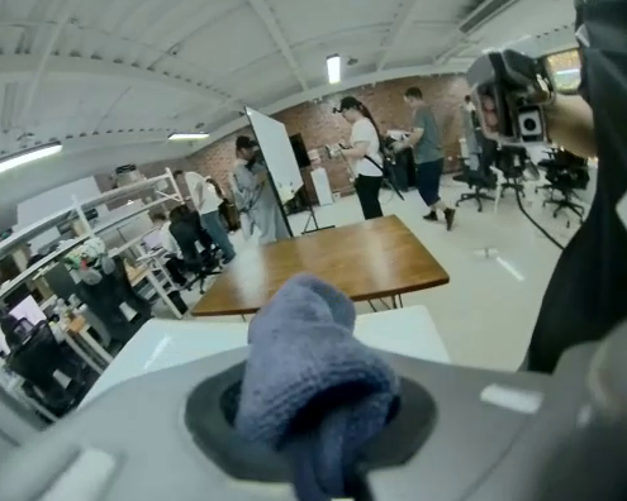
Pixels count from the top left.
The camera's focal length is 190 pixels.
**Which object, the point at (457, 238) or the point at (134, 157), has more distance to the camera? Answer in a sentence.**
It's the point at (134, 157).

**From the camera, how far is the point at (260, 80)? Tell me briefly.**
2.63 m or so.

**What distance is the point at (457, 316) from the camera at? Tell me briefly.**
1.04 m or so.

